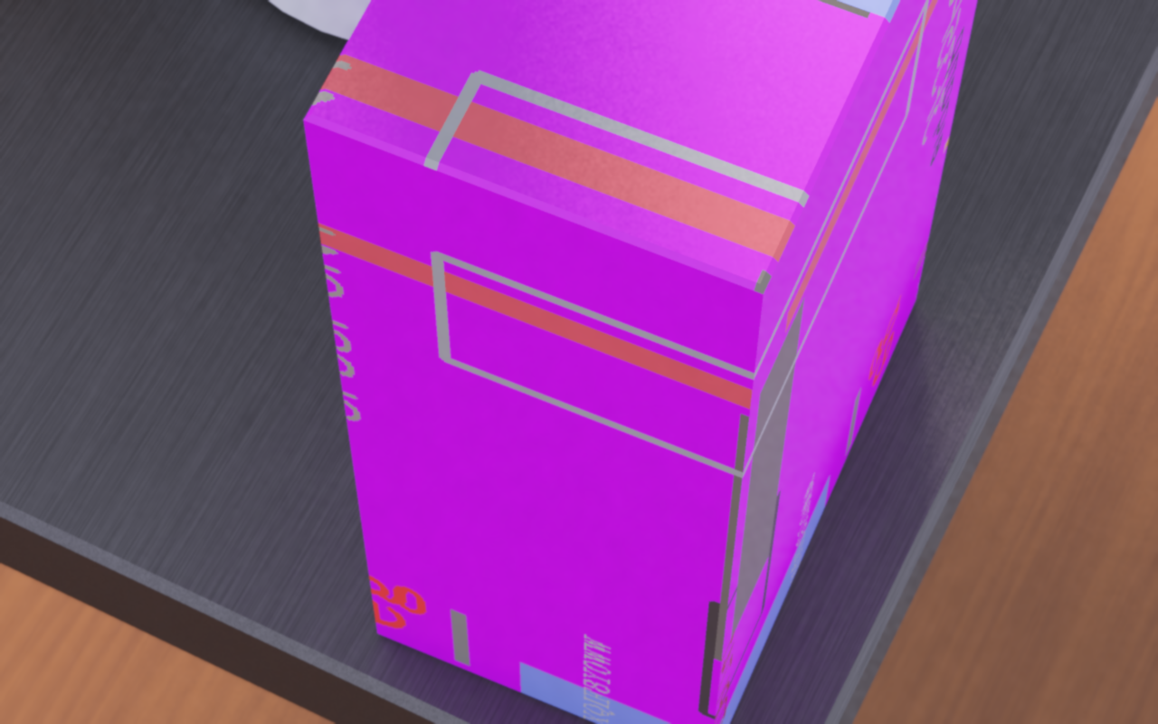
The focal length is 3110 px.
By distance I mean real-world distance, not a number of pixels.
Any idea how far point <764, 268> is from point <1098, 445>?
roughly 1216 mm
When you look at this photo, can you tell me which of the two, point <573, 562> or point <418, 166>, is positioned farther away from the camera that took it?
Point <573, 562>, I'd say.
Distance of point <1098, 445> from camera < 700 mm?
No.
Depth of point <764, 268> from the viewer?
The camera is 387 mm from point <764, 268>.
